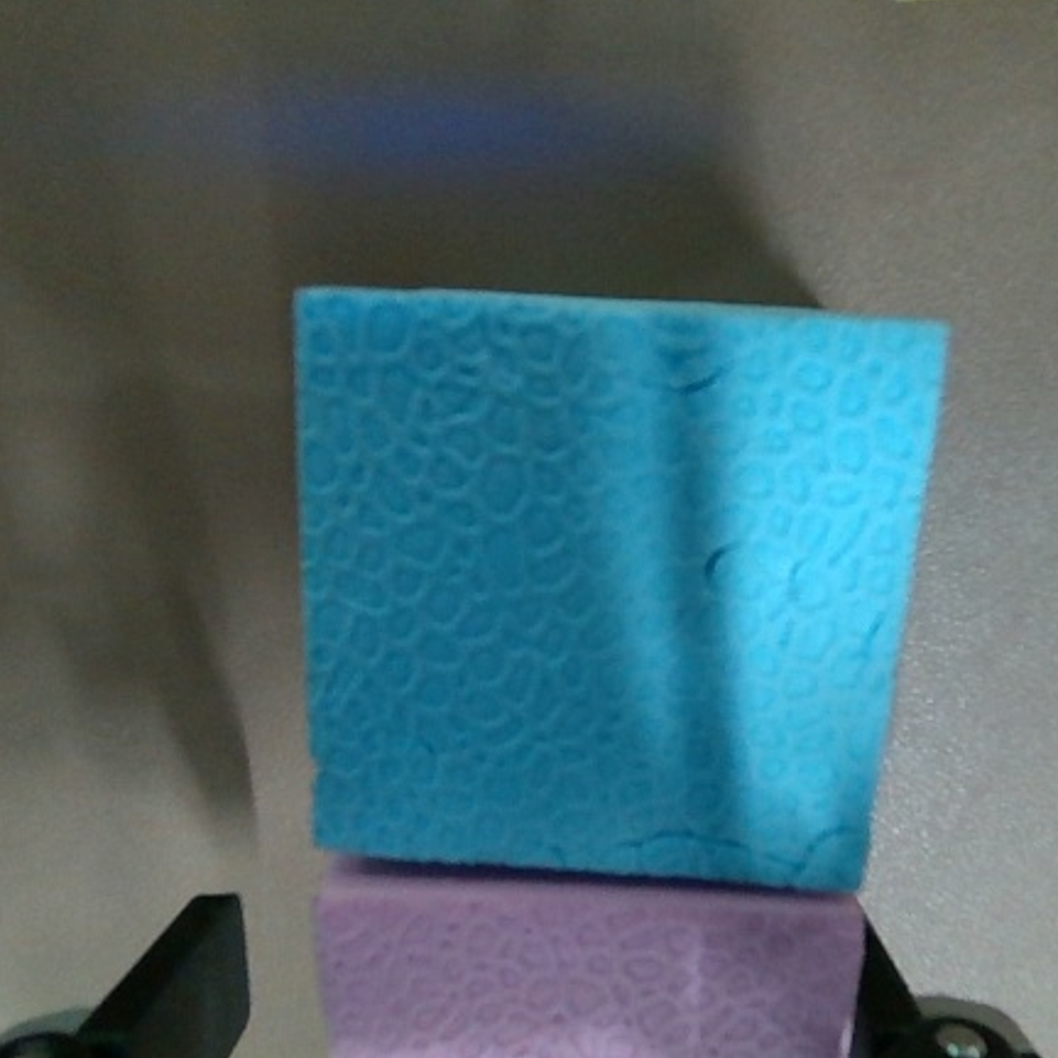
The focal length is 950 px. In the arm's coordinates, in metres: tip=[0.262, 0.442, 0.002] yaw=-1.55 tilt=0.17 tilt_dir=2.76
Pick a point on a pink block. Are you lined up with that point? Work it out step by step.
Pink block: pixel (584, 1020)
Going straight down, the gripper lands at: (531, 872)
Offset right in the image ≈ 0.013 m
Offset up in the image ≈ 0.023 m (as if seen from straight overhead; perspective puts the point's pixel below the landing spot)
Image right, in the arm's axes = (cos(yaw), sin(yaw)) = (cos(-1.55), sin(-1.55)) = (0.021, -1.000)
Image up, in the arm's axes = (-sin(yaw), cos(yaw)) = (1.000, 0.021)
Move = offset right · image right + offset up · image up = 0.013 · (0.021, -1.000) + 0.023 · (1.000, 0.021) = (0.023, -0.013) m
New position = tip + move = (0.262, 0.442) + (0.023, -0.013) = (0.285, 0.429) m
Distance to move = √(0.023² + (-0.013)²) = 0.026 m
Lined up (within 0.02 m)? 0.026 ≥ 0.02, so no
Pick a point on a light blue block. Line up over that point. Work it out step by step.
Light blue block: pixel (620, 603)
Going straight down, the gripper lands at: (531, 872)
Offset right in the image ≈ 0.018 m
Offset up in the image ≈ 0.072 m
Image right, in the arm's axes = (cos(yaw), sin(yaw)) = (cos(-1.55), sin(-1.55)) = (0.021, -1.000)
Image up, in the arm's axes = (-sin(yaw), cos(yaw)) = (1.000, 0.021)
Move = offset right · image right + offset up · image up = 0.018 · (0.021, -1.000) + 0.072 · (1.000, 0.021) = (0.072, -0.016) m
New position = tip + move = (0.262, 0.442) + (0.072, -0.016) = (0.334, 0.426) m
Distance to move = √(0.072² + (-0.016)²) = 0.074 m
Already lined up (within 0.02 m)? 0.074 ≥ 0.02, so no
